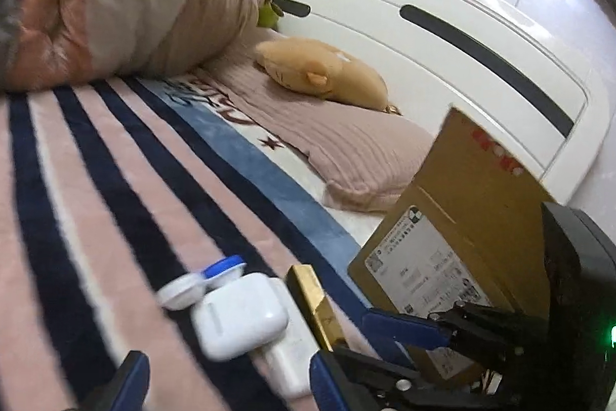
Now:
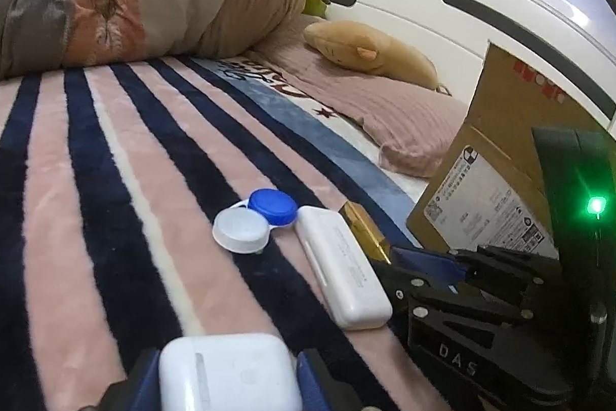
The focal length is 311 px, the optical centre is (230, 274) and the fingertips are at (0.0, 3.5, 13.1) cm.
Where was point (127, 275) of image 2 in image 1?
[84, 364]
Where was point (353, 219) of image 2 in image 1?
[303, 291]
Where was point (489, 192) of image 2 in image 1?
[430, 251]
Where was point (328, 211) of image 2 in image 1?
[274, 280]
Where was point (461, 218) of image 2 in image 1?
[401, 272]
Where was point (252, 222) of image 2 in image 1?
[199, 304]
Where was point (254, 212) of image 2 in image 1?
[200, 293]
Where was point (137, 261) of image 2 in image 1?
[92, 350]
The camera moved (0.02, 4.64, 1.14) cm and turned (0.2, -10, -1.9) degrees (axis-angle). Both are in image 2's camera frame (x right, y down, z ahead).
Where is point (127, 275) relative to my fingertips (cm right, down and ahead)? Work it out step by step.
Same point in image 1: (84, 364)
Lens distortion: too large to triangulate
Depth by eye ≈ 14.0 cm
Right of the camera ≈ -4.8 cm
Down from the camera ≈ 0.0 cm
From the fingertips = (right, down, depth) - fingertips = (-4.8, 0.0, 14.0) - (0.0, 3.5, 13.1) = (-4.8, -3.5, 0.9) cm
Would the fingertips close on that exact spot? no
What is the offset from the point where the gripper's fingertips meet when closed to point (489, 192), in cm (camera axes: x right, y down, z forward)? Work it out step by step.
Same point in image 1: (430, 251)
Lens distortion: too large to triangulate
Depth by eye ≈ 15.3 cm
Right of the camera ≈ 17.8 cm
Down from the camera ≈ -5.7 cm
From the fingertips = (right, down, depth) - fingertips = (17.8, -5.7, 15.3) - (0.0, 3.5, 13.1) = (17.8, -9.2, 2.2) cm
Would the fingertips close on that exact spot? no
